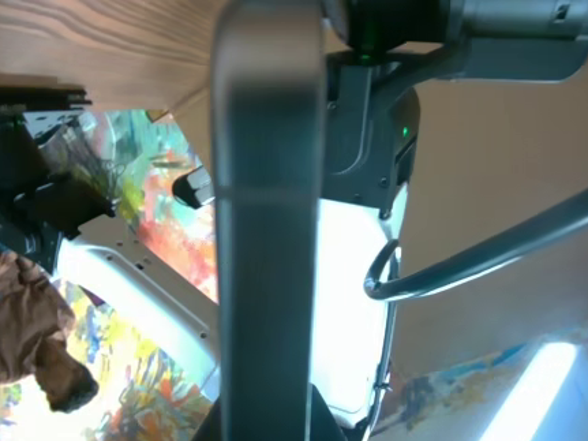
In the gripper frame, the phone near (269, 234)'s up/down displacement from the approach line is 5.2 cm up.
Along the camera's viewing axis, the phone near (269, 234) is 5.0 cm out.
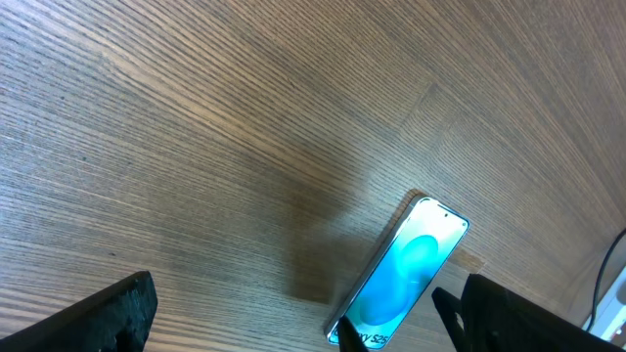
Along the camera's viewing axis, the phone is 27.4 cm out.
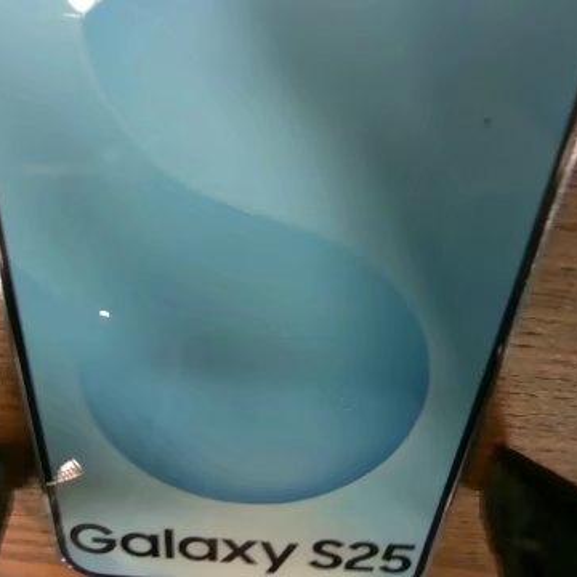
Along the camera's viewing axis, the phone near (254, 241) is 7.2 cm out.
